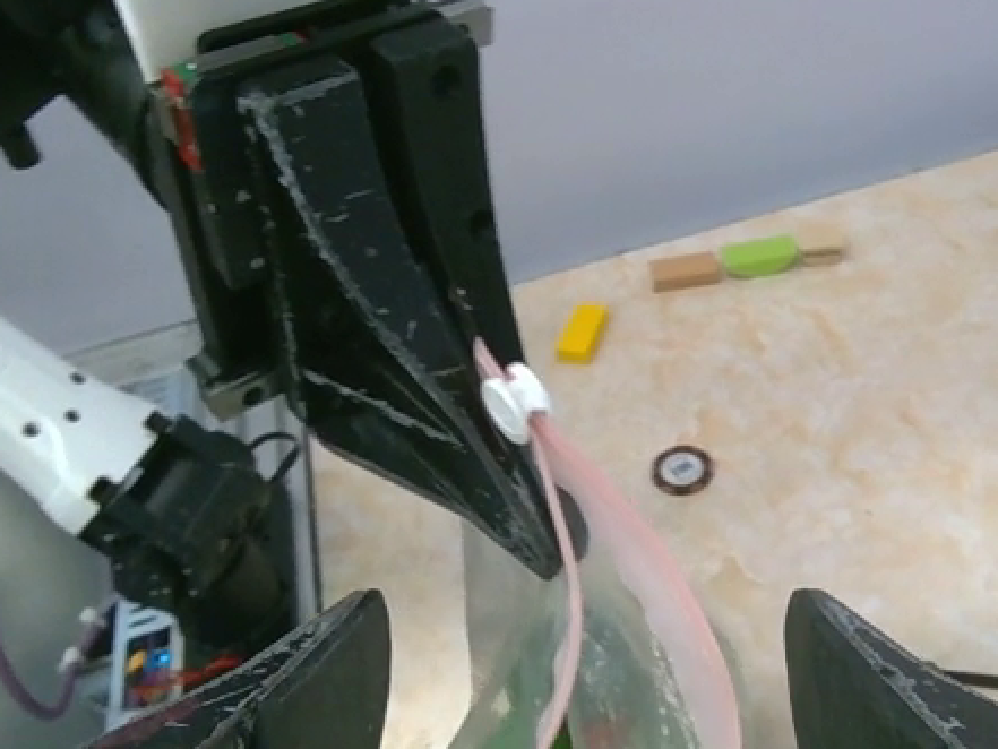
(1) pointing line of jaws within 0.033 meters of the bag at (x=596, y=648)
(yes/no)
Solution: No.
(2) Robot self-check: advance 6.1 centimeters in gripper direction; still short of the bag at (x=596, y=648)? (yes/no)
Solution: No.
